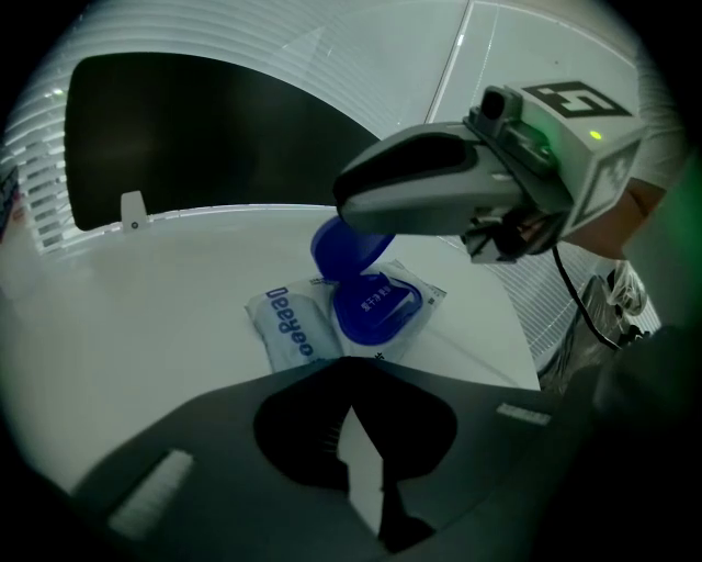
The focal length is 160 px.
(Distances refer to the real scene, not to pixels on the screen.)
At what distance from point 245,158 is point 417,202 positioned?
30.1cm

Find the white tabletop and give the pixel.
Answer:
(133, 318)

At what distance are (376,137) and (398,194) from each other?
1.606 feet

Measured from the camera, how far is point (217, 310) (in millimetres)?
111

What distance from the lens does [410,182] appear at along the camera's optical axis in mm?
79

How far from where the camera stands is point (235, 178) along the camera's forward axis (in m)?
0.222

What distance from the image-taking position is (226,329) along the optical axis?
0.103m

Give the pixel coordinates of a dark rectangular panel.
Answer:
(218, 144)

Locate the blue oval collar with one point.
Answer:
(380, 307)

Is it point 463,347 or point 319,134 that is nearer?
point 463,347

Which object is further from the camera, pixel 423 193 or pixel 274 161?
pixel 274 161

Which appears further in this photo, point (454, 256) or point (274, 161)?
point (454, 256)

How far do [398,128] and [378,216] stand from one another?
25.36 inches

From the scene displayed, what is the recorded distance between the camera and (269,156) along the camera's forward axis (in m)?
0.241

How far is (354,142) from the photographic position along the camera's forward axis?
355mm

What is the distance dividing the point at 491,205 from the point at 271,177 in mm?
347

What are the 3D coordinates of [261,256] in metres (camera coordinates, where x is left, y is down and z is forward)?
(0.109, -0.029, 0.186)

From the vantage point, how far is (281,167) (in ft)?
0.897

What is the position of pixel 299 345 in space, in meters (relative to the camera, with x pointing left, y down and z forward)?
(0.039, 0.049, 0.117)

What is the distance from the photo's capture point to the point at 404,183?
3.15 inches
